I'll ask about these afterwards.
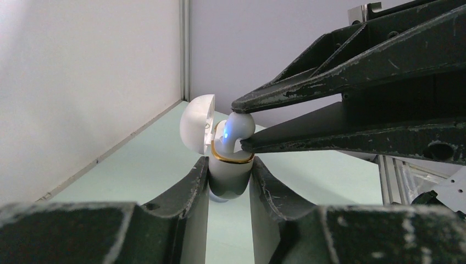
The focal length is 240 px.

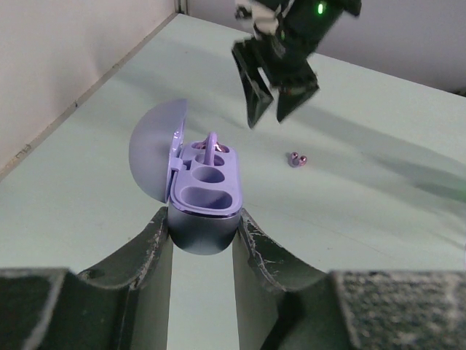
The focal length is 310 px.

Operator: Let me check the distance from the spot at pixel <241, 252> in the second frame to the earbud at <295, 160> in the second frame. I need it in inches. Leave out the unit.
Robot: 18.5
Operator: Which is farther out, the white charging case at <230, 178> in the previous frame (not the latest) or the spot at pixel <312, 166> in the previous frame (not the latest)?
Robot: spot at pixel <312, 166> in the previous frame (not the latest)
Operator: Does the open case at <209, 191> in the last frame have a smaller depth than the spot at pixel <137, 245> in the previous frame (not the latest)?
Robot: No.
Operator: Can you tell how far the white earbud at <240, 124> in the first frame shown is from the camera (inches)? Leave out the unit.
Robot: 4.3
